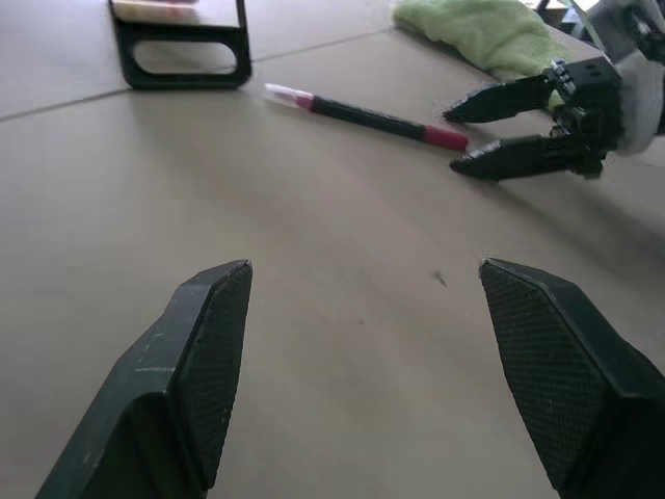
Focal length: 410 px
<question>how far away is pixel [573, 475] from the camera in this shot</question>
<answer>6.6 cm</answer>
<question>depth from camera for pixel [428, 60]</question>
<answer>38.3 cm</answer>
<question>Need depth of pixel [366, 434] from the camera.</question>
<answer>13.9 cm</answer>
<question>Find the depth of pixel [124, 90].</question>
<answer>23.7 cm</answer>
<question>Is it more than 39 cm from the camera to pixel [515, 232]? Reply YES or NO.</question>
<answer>NO</answer>
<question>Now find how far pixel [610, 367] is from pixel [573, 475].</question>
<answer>2.0 cm</answer>
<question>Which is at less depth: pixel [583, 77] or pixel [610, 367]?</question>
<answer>Pixel [610, 367]</answer>
